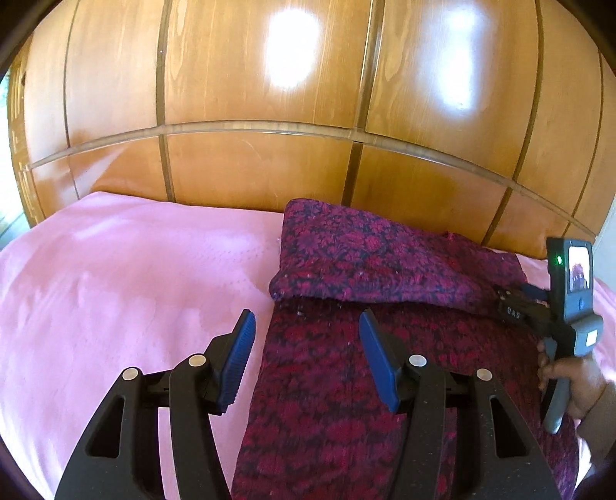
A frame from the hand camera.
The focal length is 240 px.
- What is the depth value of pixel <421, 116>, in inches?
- 12.6in
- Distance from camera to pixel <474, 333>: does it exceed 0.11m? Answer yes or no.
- Yes
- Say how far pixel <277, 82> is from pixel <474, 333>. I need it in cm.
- 44.3cm
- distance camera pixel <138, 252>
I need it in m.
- 0.285m
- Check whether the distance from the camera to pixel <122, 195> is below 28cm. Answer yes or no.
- No
